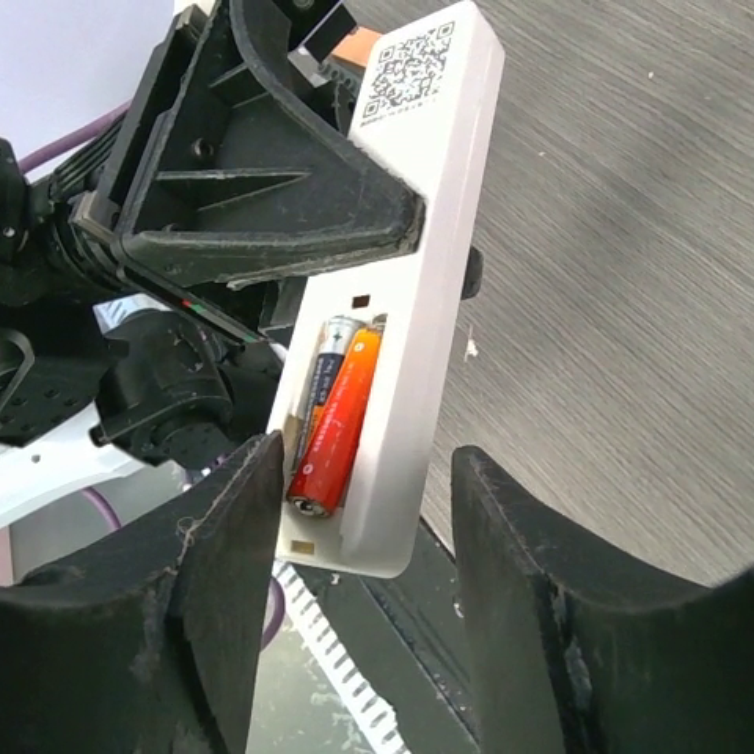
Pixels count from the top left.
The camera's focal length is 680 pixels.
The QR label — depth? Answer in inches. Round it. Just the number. 7
